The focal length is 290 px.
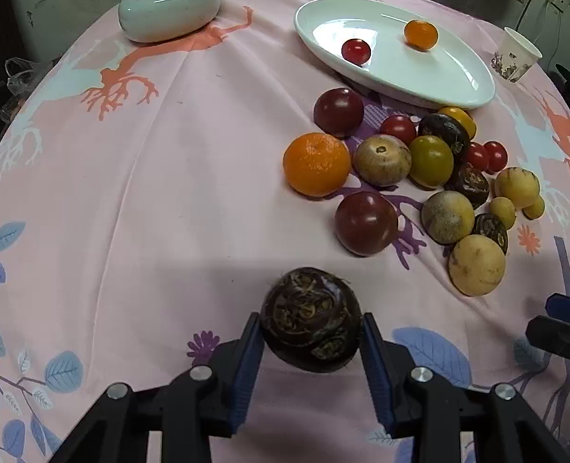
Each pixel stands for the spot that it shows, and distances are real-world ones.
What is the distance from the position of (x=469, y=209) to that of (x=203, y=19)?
0.363 meters

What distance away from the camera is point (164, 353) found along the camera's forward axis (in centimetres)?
15.0

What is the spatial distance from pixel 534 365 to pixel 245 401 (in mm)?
235

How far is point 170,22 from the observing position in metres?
0.257

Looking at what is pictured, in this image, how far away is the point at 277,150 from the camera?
214 millimetres

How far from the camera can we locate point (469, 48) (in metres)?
0.286

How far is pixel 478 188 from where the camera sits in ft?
0.630

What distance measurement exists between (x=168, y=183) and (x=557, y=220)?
38.5 cm

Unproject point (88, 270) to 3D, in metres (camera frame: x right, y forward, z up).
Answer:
(-0.138, 0.165, -0.024)

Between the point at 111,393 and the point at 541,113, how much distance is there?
546mm

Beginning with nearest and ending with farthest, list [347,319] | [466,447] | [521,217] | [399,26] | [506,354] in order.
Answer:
[347,319] < [466,447] < [506,354] < [521,217] < [399,26]

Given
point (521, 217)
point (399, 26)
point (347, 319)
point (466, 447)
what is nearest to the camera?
point (347, 319)

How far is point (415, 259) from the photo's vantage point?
0.185m

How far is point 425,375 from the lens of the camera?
7.0cm

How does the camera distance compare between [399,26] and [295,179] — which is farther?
[399,26]

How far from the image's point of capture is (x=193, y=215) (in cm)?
18.8

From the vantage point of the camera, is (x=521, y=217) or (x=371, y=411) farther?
(x=521, y=217)

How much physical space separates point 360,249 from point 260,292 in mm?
66

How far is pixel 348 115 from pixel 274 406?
8.02 inches

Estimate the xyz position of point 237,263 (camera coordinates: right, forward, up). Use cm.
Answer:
(-3.0, 17.8, -2.0)

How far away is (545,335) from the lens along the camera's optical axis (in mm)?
100

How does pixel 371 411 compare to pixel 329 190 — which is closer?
pixel 371 411

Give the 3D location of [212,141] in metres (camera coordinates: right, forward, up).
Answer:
(-0.057, 0.214, 0.071)
